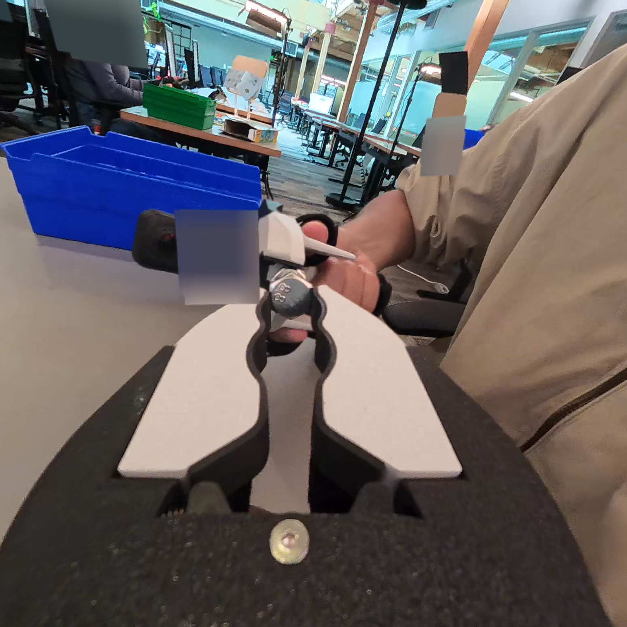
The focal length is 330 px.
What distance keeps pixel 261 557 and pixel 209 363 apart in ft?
0.164

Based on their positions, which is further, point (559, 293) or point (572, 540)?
point (559, 293)

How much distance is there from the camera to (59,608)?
0.132 feet

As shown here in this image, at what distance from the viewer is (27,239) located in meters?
0.379

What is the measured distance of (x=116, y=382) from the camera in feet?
0.822

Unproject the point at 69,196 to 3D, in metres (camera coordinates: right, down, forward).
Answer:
(-0.287, -0.136, 0.366)

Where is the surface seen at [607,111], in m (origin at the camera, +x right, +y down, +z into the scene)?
(0.263, -0.182, 0.312)

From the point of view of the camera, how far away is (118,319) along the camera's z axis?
1.015 ft

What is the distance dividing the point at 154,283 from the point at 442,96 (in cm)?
252.7

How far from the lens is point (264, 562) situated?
46 mm

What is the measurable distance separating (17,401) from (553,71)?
6.160 m

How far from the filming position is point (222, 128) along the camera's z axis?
69.48 inches

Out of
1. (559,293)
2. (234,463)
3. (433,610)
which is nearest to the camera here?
(433,610)

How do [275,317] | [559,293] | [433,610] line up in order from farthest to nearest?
[559,293] > [275,317] > [433,610]

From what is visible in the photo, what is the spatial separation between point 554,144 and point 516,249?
4.04 inches

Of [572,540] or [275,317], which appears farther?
[275,317]

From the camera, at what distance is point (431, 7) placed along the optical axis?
5.031 metres

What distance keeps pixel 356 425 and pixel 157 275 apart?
0.385 metres

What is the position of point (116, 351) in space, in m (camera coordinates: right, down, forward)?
(-0.174, 0.034, 0.276)

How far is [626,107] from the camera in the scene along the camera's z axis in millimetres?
300

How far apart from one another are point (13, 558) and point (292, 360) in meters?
0.285

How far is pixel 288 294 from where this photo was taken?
0.128 m
